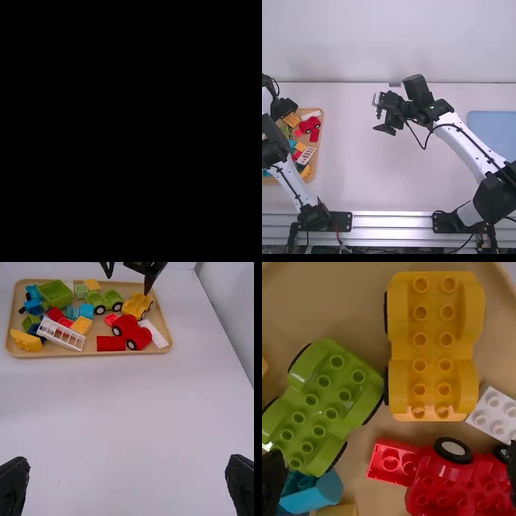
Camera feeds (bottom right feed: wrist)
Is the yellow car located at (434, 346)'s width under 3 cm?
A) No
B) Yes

A

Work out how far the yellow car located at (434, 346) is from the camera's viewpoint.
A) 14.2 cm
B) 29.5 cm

A

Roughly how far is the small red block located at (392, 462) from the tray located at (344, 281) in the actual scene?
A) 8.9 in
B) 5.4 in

B

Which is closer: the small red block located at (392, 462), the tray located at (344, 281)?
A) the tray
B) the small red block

A

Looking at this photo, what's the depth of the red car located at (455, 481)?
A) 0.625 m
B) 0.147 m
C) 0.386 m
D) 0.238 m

B

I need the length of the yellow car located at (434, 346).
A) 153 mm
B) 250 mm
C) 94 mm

C

